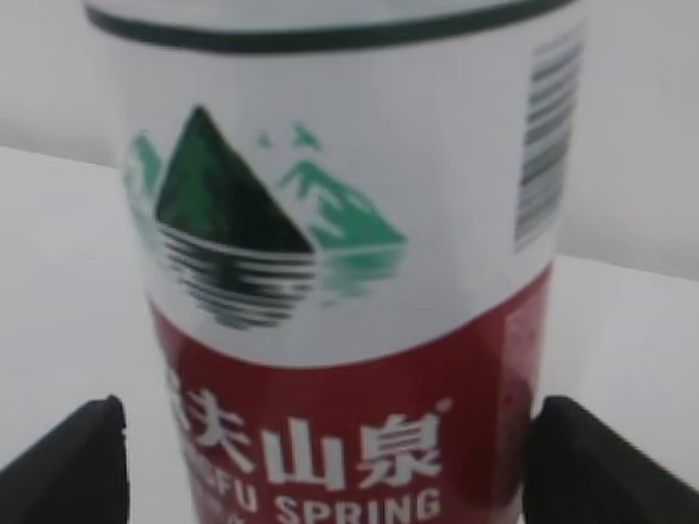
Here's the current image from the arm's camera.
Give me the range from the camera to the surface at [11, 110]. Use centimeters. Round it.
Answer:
39
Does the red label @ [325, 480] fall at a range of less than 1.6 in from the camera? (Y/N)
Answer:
N
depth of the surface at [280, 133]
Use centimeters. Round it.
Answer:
8
